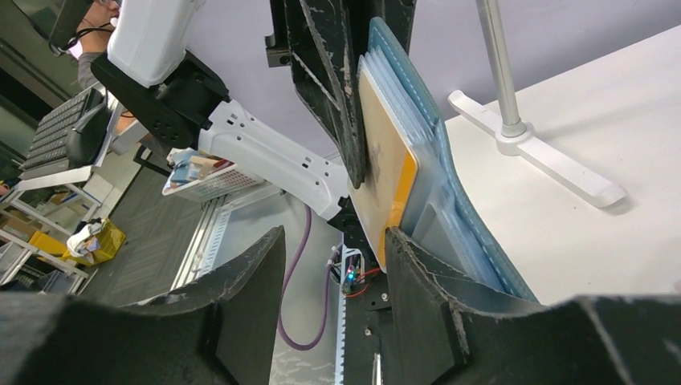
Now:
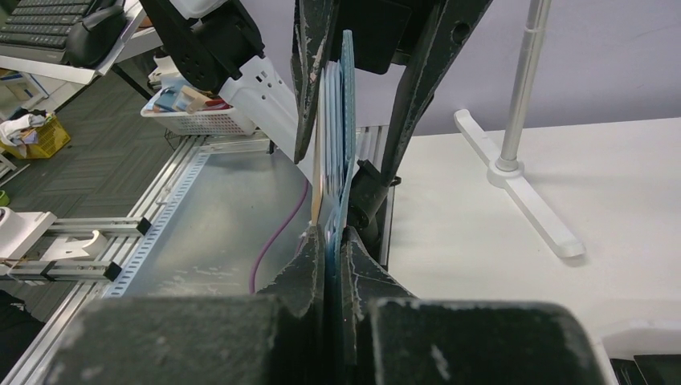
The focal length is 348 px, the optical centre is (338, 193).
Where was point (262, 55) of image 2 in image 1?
[228, 99]
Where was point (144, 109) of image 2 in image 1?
[165, 188]
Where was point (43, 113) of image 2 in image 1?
[99, 220]
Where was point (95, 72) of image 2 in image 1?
[92, 167]
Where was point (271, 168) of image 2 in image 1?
[288, 206]
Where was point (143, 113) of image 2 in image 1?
[164, 192]
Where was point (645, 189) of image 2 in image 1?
[679, 106]
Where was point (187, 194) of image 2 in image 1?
[217, 255]
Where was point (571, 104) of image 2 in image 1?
[566, 48]
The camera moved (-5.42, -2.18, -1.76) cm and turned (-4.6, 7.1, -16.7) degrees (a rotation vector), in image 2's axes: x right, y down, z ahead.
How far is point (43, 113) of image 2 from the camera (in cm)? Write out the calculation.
Same point in image 1: (99, 220)
Lens distortion: small
Corrected for the turn = (99, 220) rotated by (4.6, -7.1, 16.7) degrees = (35, 110)
Disparity in x = 35 - 43 = -8 px, too small to triangulate
Depth ≈ 286.0 cm
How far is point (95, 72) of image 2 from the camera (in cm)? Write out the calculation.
Same point in image 1: (92, 167)
Lens distortion: small
Corrected for the turn = (92, 167) rotated by (4.6, -7.1, 16.7) degrees = (41, 50)
Disparity in x = 41 - 95 = -54 px
Pixels from centre = 41 - 338 = -297 px
Depth = (focal length × move right - pixels from centre × move ahead) / disparity = (348 × (-5.42) - (-297) × (-1.76)) / (-54) = (-1886.16 - 522.72) / (-54) = -2408.88 / (-54) = 44.6 cm
